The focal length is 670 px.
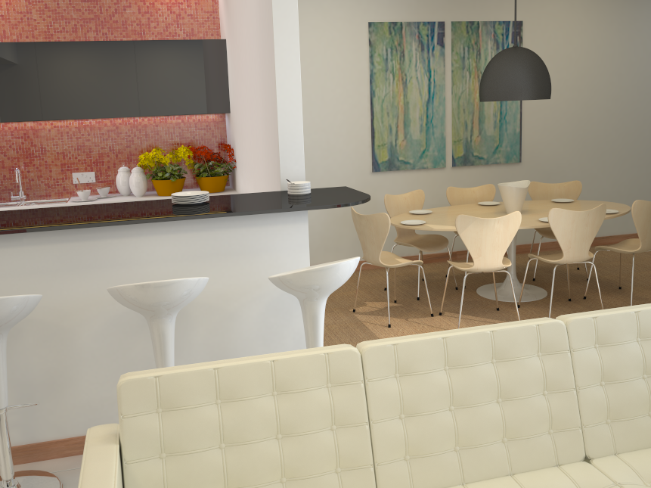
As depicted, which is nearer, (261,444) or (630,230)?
(261,444)

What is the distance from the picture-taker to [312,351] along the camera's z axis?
7.32ft

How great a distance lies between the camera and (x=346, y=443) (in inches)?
86.9

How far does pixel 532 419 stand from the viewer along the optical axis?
7.80 ft

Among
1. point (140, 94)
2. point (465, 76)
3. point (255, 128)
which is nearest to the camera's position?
point (255, 128)

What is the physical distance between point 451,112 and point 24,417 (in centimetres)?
513

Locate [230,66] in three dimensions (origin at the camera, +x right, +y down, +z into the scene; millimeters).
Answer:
(-828, -1550, 5794)

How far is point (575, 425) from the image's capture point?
7.93ft

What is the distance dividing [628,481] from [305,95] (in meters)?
5.00

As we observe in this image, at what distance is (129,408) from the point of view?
2051 mm

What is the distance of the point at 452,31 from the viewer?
6.85 meters

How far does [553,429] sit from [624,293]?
397 centimetres

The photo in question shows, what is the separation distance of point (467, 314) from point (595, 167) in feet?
10.5

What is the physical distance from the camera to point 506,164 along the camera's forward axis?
7325 millimetres

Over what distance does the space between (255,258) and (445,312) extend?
250 centimetres

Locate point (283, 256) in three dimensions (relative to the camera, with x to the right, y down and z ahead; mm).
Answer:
(-223, 68, 3588)

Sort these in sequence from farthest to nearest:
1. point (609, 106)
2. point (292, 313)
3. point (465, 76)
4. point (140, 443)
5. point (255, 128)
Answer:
point (609, 106), point (465, 76), point (255, 128), point (292, 313), point (140, 443)

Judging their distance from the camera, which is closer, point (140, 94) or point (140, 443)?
point (140, 443)

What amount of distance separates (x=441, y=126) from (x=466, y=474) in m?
5.18

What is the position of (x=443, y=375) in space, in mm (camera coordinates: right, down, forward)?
(404, 450, 2321)

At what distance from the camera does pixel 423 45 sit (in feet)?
22.3

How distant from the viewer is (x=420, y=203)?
640 cm
